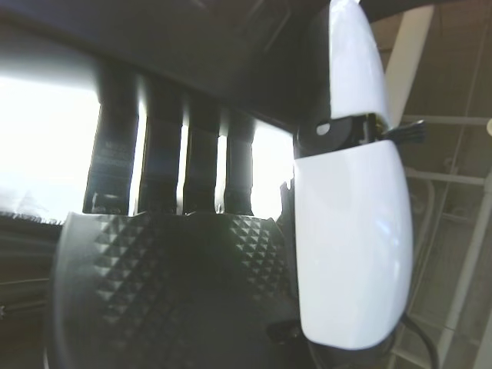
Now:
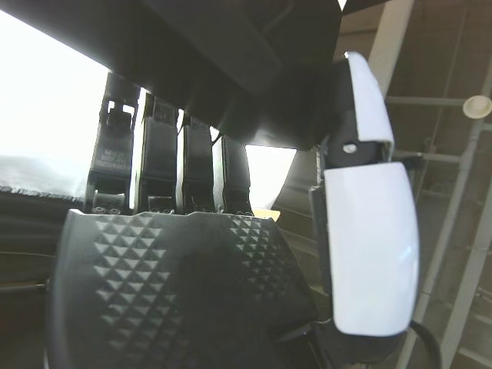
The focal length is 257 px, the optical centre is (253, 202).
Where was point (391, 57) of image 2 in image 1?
[408, 75]
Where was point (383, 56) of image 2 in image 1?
[399, 74]
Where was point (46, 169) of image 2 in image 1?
out of view
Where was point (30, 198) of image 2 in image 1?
out of view
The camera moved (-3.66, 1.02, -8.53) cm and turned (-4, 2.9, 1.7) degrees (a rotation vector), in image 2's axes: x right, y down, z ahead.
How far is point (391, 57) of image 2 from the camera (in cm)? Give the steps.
Match in image 1: (408, 75)
Lens distortion: small
With the camera's turn undone = (408, 75) rotated by (4, -2.9, -1.7) degrees = (392, 51)
Disparity in y = 51 − 57 = -6 px, too small to triangulate
Depth by eye ≈ 193.2 cm
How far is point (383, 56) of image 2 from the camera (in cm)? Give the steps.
Match in image 1: (399, 74)
Lens distortion: small
With the camera's turn undone = (399, 74) rotated by (4, -2.9, -1.7) degrees = (383, 50)
Disparity in y = 50 − 56 = -6 px, too small to triangulate
Depth by eye ≈ 193.7 cm
